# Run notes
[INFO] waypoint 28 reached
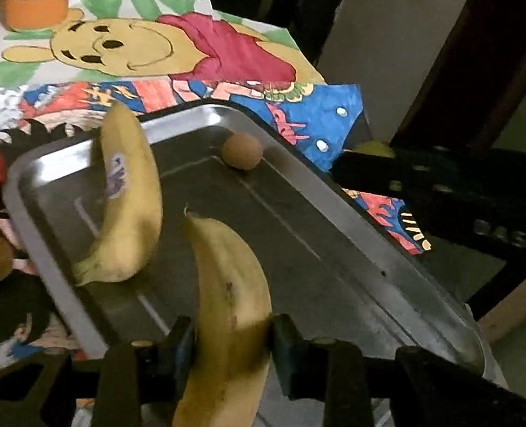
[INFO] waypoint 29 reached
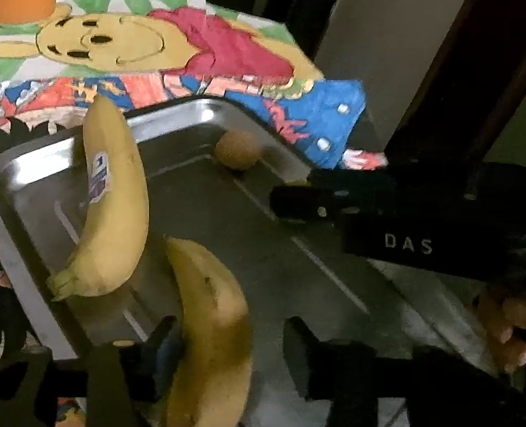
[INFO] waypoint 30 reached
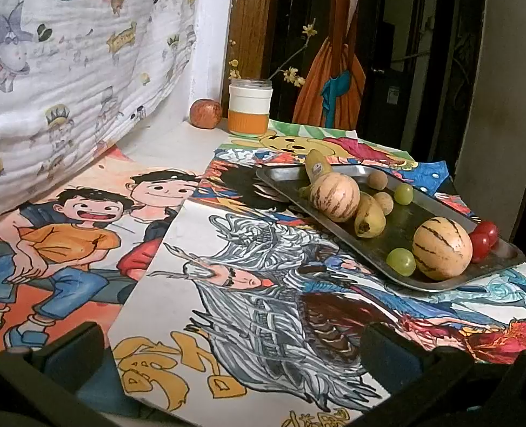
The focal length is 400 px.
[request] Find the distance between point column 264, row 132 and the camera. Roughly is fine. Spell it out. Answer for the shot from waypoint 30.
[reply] Seventy-seven centimetres
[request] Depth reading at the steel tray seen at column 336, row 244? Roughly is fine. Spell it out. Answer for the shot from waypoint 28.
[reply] Twenty-seven centimetres
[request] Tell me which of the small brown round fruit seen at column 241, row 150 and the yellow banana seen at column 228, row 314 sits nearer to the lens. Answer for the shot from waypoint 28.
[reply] The yellow banana
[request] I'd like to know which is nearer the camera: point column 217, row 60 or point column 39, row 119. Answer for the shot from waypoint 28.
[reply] Point column 39, row 119
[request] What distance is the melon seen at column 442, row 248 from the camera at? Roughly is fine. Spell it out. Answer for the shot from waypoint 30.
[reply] Thirty centimetres
